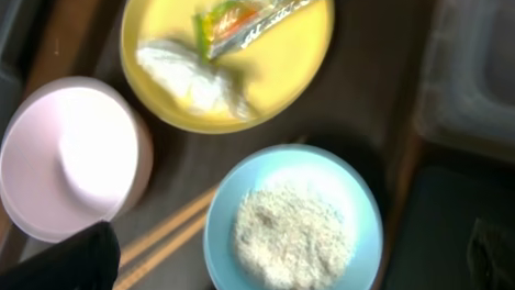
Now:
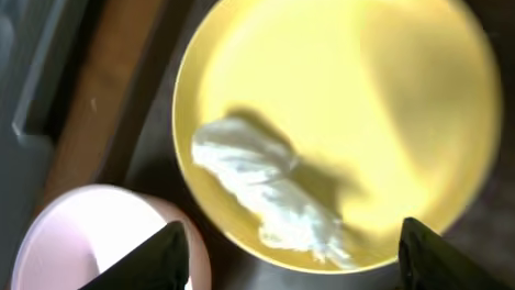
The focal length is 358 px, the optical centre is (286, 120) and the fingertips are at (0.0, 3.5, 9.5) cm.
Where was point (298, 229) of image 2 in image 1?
[211, 91]
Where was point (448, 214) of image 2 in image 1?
[307, 81]
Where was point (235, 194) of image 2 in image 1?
[166, 79]
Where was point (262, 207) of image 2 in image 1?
[186, 82]
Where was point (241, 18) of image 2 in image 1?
out of view
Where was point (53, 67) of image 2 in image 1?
[23, 18]
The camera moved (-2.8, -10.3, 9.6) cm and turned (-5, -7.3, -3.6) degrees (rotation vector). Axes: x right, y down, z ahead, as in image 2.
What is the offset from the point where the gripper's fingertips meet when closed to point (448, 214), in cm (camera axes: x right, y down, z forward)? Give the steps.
Same point in image 1: (307, 81)
Lens distortion: small
With the camera's turn undone = (307, 81) rotated by (5, 7.3, 3.6) degrees = (357, 51)
Parallax in y = 51 - 214 = -163 px
Pixels from centre = 51 - 120 = -69 px
Depth = (focal length · move down - pixels from centre · move ahead) / parallax = (358 · (-10.3) - (-69) · 9.6) / (-163) = (-3687.4 - (-662.4)) / (-163) = -3025 / (-163) = 18.6 cm
Right of the camera = (x - centre x) · depth / focal length = (448 - 286) · 18.6 / 358 = 8.4 cm
Down from the camera = (y - centre y) · depth / focal length = (214 - 120) · 18.6 / 358 = 4.9 cm
Offset = (right, down, depth) - fingertips = (8.4, 4.9, 18.6) - (0.0, 3.5, 9.5) = (8.4, 1.4, 9.1) cm
Between the fingers? no
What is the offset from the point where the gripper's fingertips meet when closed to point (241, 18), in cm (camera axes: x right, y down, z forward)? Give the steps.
Same point in image 1: out of view, so can't triangulate
Depth ≈ 23.4 cm
Right of the camera = (x - centre x) · depth / focal length = (241 - 286) · 23.4 / 358 = -2.9 cm
Down from the camera = (y - centre y) · depth / focal length = (18 - 120) · 23.4 / 358 = -6.7 cm
Offset = (right, down, depth) - fingertips = (-2.9, -6.7, 23.4) - (0.0, 3.5, 9.5) = (-2.9, -10.2, 13.9) cm
Between the fingers? no
